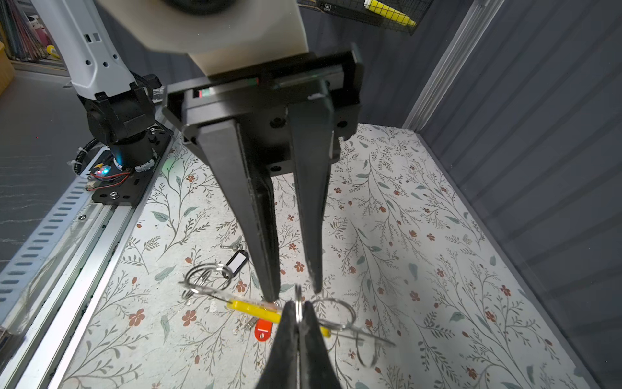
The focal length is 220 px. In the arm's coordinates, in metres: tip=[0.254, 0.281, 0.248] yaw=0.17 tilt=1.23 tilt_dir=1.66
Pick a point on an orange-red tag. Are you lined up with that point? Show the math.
Orange-red tag: pixel (264, 326)
Spot straight below the gripper: (255, 376)
Gap right in the image ≈ 0.006 m
Gap up in the image ≈ 0.051 m
Image right, in the arm's axes = (cos(yaw), sin(yaw)) = (cos(0.17), sin(0.17)) = (0.986, 0.169)
Image up, in the arm's axes = (-sin(yaw), cos(yaw)) = (-0.169, 0.986)
Move = gap right × image right + gap up × image up = 0.006 × (0.986, 0.169) + 0.051 × (-0.169, 0.986) = (-0.003, 0.051) m
New position = tip + move = (0.254, 0.281) + (-0.003, 0.051) = (0.251, 0.332) m
Length of the move = √((-0.003)² + 0.051²) = 0.051 m
Lined up (within 0.02 m)? 0.051 ≥ 0.02, so no
